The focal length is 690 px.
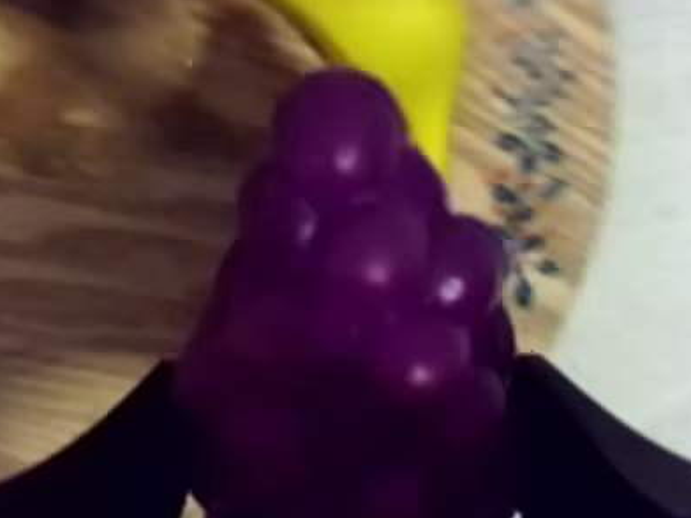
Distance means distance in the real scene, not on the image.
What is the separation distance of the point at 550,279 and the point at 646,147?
0.169ft

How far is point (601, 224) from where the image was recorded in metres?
0.203

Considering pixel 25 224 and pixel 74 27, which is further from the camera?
pixel 25 224

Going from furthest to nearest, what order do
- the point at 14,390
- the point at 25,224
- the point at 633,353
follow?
the point at 633,353
the point at 14,390
the point at 25,224

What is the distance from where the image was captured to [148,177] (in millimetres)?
177

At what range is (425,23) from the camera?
137 mm

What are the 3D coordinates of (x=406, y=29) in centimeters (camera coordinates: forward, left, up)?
(13.7, -1.3, 4.8)

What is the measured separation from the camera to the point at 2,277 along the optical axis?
18.2cm

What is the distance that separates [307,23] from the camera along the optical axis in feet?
0.456

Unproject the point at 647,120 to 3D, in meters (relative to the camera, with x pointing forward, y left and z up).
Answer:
(0.191, -0.092, 0.042)

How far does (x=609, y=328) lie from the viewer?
22.0 centimetres

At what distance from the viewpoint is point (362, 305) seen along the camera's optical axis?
107 millimetres

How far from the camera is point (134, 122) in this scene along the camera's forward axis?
6.69 inches

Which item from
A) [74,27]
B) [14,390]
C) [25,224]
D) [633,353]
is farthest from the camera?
[633,353]

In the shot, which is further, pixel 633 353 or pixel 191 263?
pixel 633 353

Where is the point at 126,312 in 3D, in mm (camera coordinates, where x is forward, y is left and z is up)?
(192, 64, -16)

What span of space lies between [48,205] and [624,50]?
17.0cm

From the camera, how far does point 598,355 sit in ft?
0.734

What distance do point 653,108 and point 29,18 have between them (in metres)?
0.180

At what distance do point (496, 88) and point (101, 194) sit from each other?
10.9 cm

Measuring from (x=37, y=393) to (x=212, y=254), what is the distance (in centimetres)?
7.6

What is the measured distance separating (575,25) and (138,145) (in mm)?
119

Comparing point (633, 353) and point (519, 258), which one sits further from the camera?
point (633, 353)
